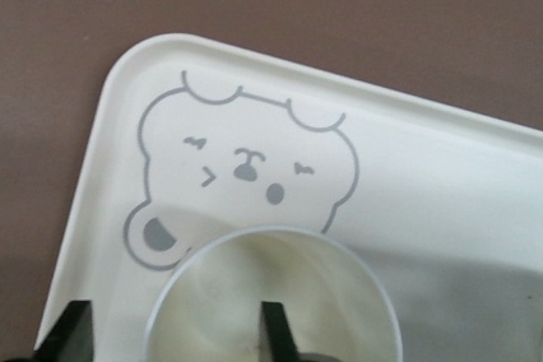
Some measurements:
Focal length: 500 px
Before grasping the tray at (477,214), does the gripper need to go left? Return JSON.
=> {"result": false}
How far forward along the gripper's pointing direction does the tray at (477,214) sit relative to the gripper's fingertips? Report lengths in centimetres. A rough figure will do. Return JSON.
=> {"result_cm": 7}
